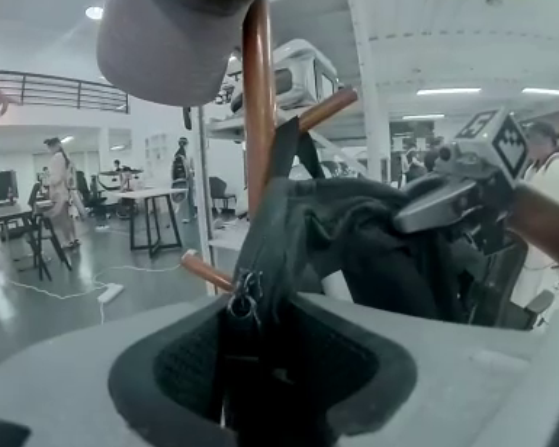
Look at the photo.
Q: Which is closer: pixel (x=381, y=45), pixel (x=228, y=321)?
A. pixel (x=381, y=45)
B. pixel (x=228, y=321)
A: B
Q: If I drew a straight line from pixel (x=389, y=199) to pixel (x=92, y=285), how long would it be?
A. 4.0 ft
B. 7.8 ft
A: B
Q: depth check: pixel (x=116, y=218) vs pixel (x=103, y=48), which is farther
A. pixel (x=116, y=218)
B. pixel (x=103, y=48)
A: A
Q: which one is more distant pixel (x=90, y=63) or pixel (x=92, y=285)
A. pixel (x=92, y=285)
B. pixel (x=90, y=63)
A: B
